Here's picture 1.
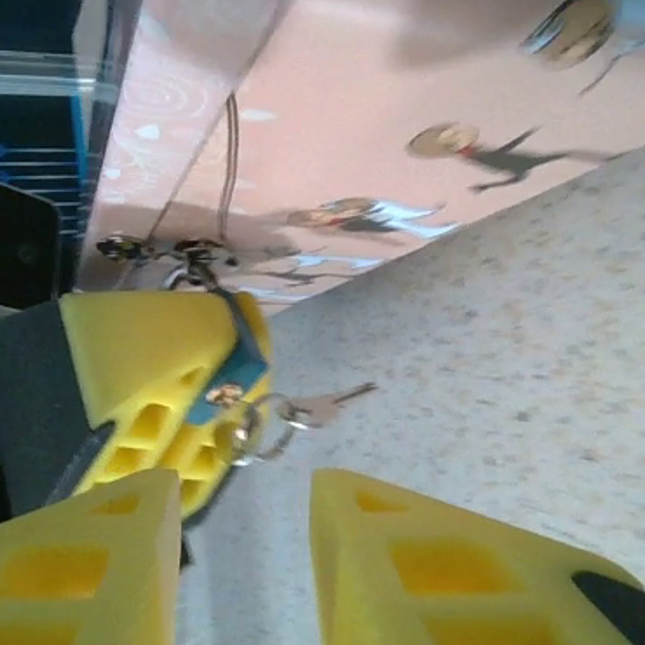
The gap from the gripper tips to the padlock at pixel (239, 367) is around 63 mm.
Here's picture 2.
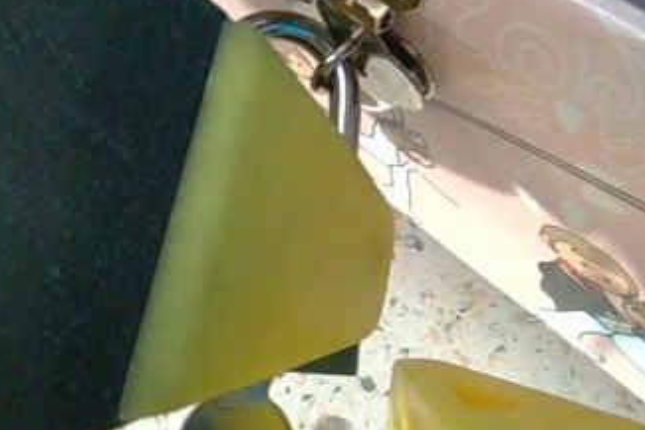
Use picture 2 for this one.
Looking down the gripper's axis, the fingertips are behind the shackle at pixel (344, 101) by 23 mm.
